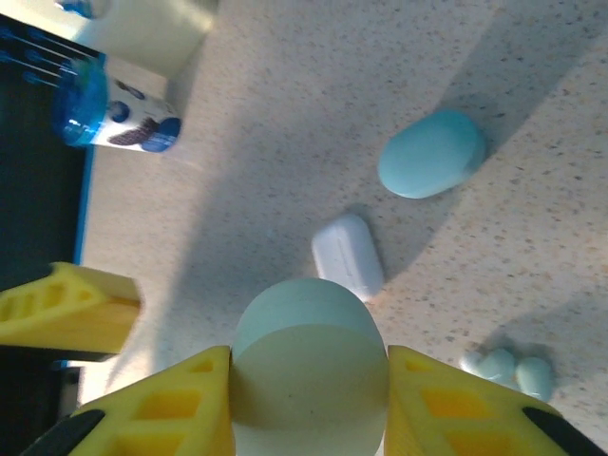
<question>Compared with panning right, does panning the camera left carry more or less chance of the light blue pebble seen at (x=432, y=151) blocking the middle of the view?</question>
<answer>less</answer>
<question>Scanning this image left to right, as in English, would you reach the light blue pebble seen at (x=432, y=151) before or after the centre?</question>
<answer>after</answer>
